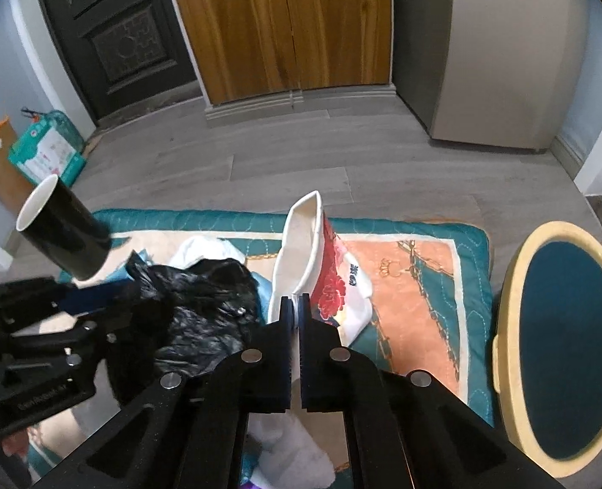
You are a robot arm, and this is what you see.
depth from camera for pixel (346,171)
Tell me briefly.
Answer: From where the picture was taken, pixel (346,171) is about 603 mm away.
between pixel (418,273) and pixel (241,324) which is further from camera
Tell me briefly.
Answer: Ranking pixel (418,273) and pixel (241,324) by depth, the farther comes out as pixel (418,273).
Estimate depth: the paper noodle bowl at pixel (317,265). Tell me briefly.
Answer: Measured from the camera, the paper noodle bowl at pixel (317,265) is 128 mm away.
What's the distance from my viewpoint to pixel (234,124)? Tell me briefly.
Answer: From the viewpoint of this photo, pixel (234,124) is 793 mm away.
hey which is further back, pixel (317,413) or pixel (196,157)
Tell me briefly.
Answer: From the camera's viewpoint, the farther of pixel (317,413) and pixel (196,157) is pixel (196,157).
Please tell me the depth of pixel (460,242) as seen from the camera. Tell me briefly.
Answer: Measured from the camera, pixel (460,242) is 203 mm away.
